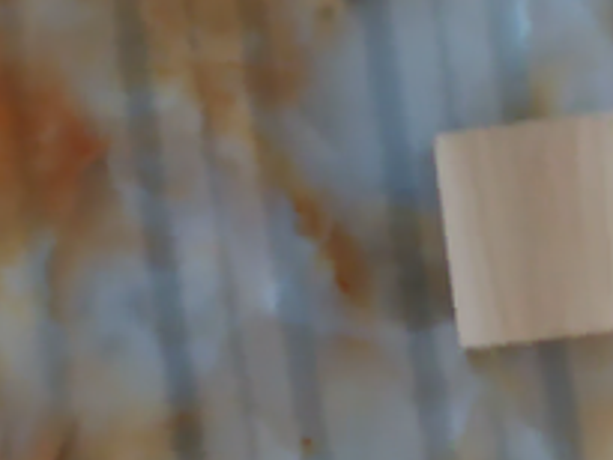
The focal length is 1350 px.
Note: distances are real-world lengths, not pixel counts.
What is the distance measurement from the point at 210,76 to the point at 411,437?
133mm

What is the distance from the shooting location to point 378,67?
433 millimetres

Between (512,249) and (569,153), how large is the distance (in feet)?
0.100

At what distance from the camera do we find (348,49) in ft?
1.423

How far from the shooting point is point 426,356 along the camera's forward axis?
0.434 meters

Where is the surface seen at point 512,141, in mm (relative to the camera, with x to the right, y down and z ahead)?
(57, -24, 370)

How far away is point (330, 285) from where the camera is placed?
1.430 ft

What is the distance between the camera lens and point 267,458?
0.440 m

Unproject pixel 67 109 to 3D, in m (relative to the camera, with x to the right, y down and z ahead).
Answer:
(-0.078, -0.040, 0.442)

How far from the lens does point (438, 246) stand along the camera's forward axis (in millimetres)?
432

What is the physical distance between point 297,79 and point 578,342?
4.85 inches

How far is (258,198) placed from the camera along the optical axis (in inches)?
17.22

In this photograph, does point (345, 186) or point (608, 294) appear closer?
point (608, 294)

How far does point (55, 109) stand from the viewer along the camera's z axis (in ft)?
1.451

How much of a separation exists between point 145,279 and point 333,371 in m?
0.068

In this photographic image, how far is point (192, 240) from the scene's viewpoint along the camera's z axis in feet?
1.442

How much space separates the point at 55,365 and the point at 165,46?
110 mm

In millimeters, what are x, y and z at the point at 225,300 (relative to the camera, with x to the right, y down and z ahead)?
(-26, 23, 439)

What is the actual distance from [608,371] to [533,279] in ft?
0.243

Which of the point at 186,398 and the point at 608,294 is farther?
the point at 186,398

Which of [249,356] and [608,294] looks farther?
[249,356]
